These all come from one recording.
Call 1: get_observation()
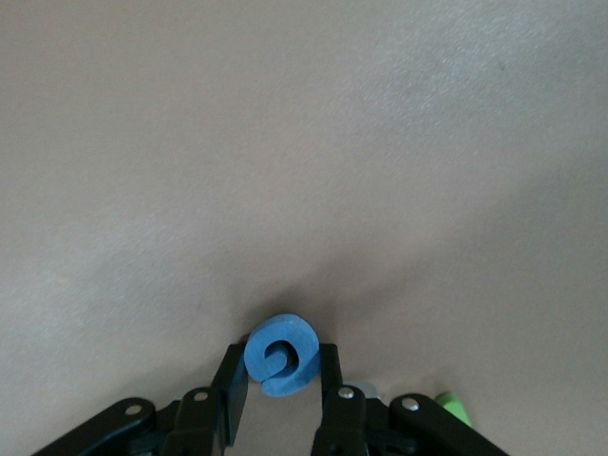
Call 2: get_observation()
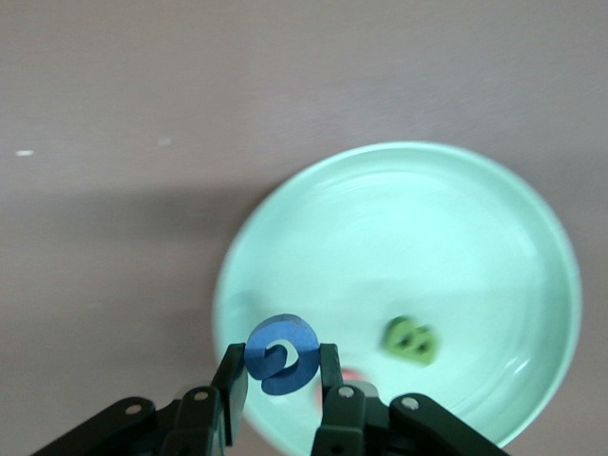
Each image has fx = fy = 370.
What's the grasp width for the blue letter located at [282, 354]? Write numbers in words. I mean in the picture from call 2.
Three centimetres.

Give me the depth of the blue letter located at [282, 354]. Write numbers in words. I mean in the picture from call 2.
Fifteen centimetres.

